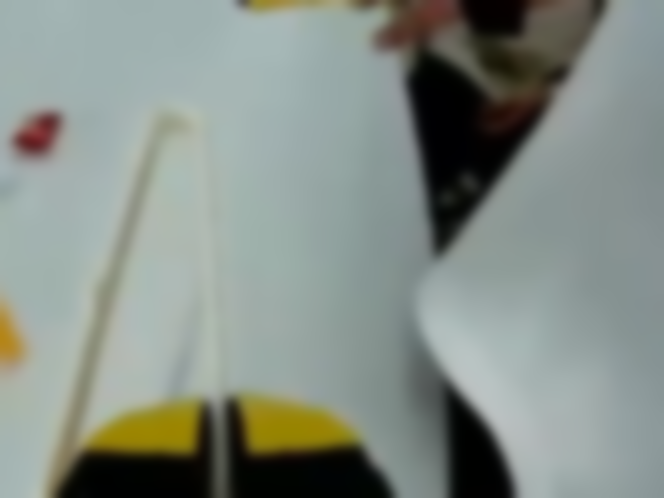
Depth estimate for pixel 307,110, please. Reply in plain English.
The depth of pixel 307,110 is 37.6 cm.
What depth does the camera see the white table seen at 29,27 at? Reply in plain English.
The camera is separated from the white table seen at 29,27 by 39.7 cm.
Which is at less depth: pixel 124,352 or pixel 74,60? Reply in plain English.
Depth-wise, of pixel 124,352 and pixel 74,60, the nearer is pixel 124,352.
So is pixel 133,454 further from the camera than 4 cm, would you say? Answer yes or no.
yes
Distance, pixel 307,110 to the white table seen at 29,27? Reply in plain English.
A straight line from pixel 307,110 to the white table seen at 29,27 would be 30.1 cm long.
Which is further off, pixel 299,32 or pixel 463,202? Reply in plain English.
Between pixel 299,32 and pixel 463,202, the object deeper in the scene is pixel 463,202.
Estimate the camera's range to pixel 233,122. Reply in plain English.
The scene depth at pixel 233,122 is 34.6 cm.
